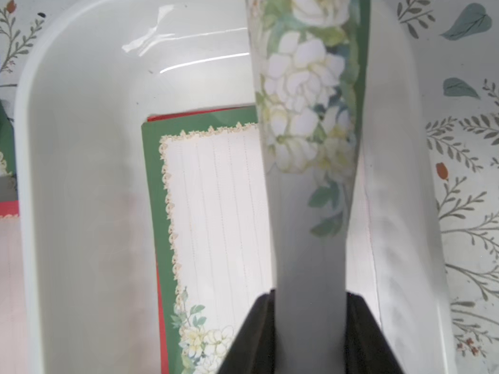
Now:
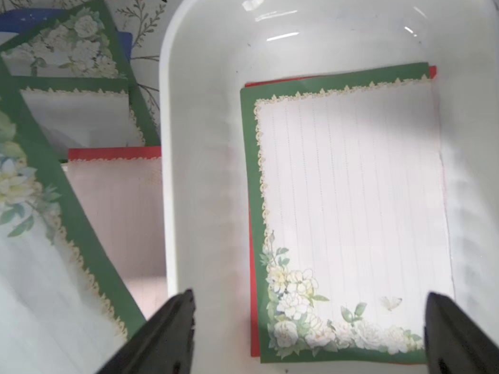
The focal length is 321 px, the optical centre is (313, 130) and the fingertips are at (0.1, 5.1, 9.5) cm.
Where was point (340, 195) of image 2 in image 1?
[261, 241]
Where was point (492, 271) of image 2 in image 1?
[413, 311]
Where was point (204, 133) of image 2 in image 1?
[94, 182]
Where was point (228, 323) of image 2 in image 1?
out of view
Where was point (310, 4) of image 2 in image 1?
[221, 28]
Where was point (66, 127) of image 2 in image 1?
out of view
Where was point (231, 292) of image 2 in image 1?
[137, 364]
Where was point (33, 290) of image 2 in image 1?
out of view
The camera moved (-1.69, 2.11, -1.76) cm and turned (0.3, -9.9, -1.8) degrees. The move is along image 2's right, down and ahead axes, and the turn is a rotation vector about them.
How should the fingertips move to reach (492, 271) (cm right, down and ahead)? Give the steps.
Same point in image 1: (413, 311)
Lens distortion: small
Corrected for the turn = (413, 311) rotated by (-0.3, 9.9, 1.8) degrees = (472, 331)
Disparity in y = 331 − 271 = 60 px
Pixels from centre = 331 − 130 = 201 px
Depth = (focal length × move down − pixels from centre × move ahead) / disparity = (321 × 2.11 − 201 × (-1.76)) / 60 = (677.31 − (-353.76)) / 60 = 1031.07 / 60 = 17.2 cm
Right of the camera ≈ 9.7 cm
Down from the camera ≈ 7.1 cm
Offset = (right, down, depth) − fingertips = (9.7, 7.1, 17.2) − (0.1, 5.1, 9.5) = (9.6, 2.0, 7.7) cm
Would the fingertips close on that exact spot? no
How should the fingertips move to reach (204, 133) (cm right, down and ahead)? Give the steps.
Same point in image 1: (94, 182)
Lens distortion: small
Corrected for the turn = (94, 182) rotated by (-0.3, 9.9, 1.8) degrees = (166, 173)
Disparity in y = 173 − 133 = 40 px
Pixels from centre = 173 − 130 = 43 px
Depth = (focal length × move down − pixels from centre × move ahead) / disparity = (321 × 2.11 − 43 × (-1.76)) / 40 = (677.31 − (-75.68)) / 40 = 752.99 / 40 = 18.8 cm
Right of the camera = (x − centre x) × depth / focal length = (204 − 313) × 18.8 / 321 = -6.4 cm
Down from the camera = (y − centre y) × depth / focal length = (133 − 130) × 18.8 / 321 = 0.2 cm
Offset = (right, down, depth) − fingertips = (-6.4, 0.2, 18.8) − (0.1, 5.1, 9.5) = (-6.5, -4.9, 9.3) cm
Would the fingertips close on that exact spot? no
